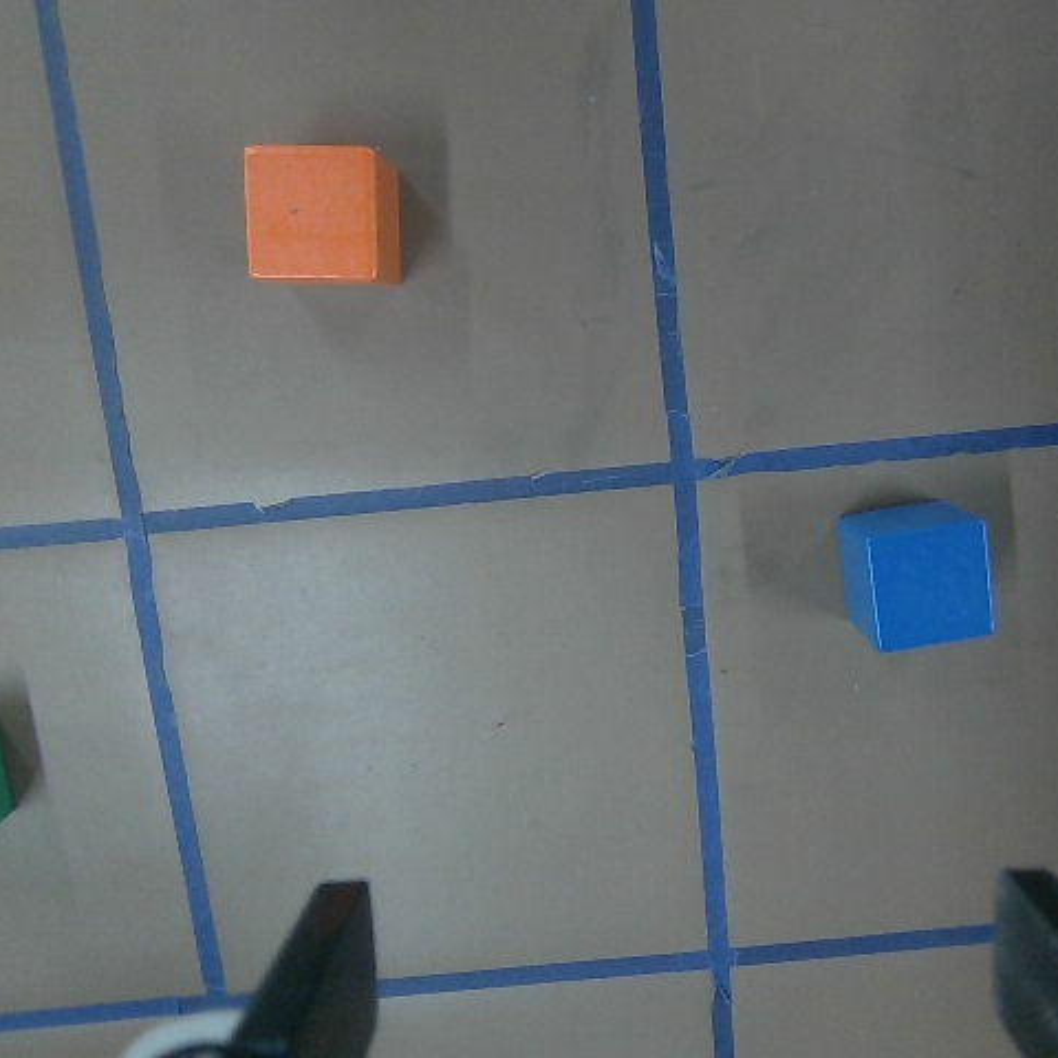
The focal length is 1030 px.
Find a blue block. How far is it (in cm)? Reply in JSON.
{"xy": [918, 574], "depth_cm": 41.1}
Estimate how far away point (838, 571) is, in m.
0.461
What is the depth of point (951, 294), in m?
0.439
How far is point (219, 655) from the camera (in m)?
0.467
